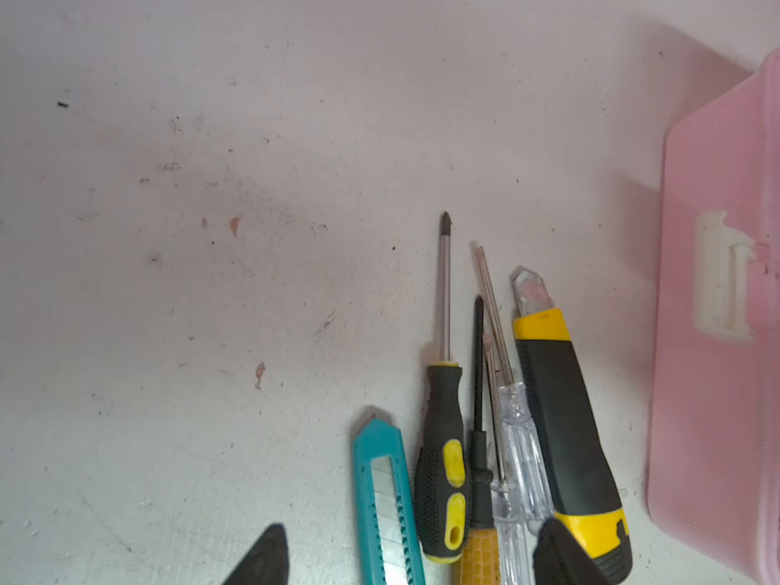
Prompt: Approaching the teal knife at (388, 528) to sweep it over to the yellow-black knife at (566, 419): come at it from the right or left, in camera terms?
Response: left

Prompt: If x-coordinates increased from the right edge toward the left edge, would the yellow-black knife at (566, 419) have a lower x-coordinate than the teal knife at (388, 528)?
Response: yes

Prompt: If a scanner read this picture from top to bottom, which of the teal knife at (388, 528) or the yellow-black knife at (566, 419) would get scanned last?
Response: the teal knife

